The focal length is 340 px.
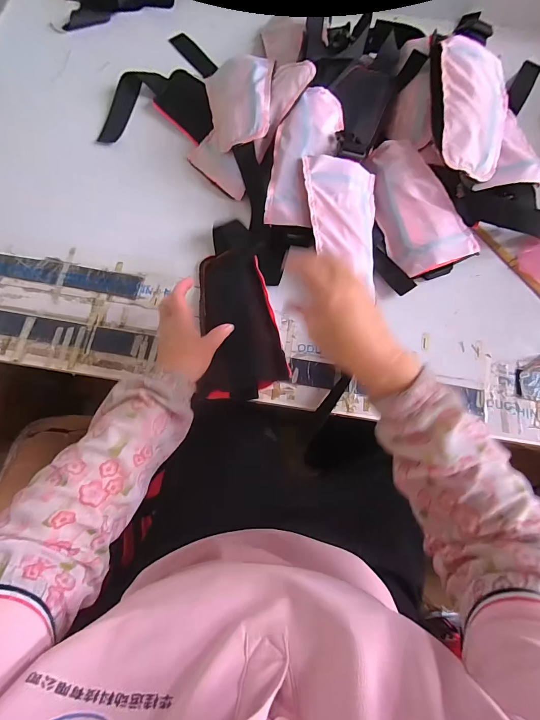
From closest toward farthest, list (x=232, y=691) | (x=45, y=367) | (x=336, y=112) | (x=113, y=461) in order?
1. (x=232, y=691)
2. (x=113, y=461)
3. (x=45, y=367)
4. (x=336, y=112)

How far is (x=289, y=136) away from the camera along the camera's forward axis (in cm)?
53.2

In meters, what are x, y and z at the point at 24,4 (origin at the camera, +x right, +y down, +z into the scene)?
(-0.535, -0.776, 0.731)

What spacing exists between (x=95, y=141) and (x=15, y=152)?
136mm

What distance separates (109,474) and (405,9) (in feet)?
3.70

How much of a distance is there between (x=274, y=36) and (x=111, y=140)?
1.304 feet

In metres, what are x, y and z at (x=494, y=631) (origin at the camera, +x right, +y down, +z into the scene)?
(0.144, 0.174, 0.214)

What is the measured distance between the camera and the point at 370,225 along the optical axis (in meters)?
0.54

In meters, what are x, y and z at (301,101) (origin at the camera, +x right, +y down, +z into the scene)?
(0.051, -0.423, 0.549)

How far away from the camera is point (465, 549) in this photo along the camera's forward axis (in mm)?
279

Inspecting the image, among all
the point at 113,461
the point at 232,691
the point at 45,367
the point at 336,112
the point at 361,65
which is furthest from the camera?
the point at 361,65

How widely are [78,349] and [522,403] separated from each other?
2.197ft

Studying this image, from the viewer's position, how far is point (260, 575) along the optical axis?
0.29 metres

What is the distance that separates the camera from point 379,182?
0.57 metres

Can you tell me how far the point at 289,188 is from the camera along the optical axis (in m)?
0.53

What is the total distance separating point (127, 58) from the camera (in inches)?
27.36

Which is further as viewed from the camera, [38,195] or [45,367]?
[38,195]

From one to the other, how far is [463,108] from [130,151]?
57.5 centimetres

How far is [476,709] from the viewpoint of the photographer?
0.17 metres

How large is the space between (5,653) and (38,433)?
65.7 centimetres

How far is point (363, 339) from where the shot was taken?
30.4cm

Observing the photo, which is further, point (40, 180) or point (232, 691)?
point (40, 180)

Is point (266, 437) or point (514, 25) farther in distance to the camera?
point (514, 25)
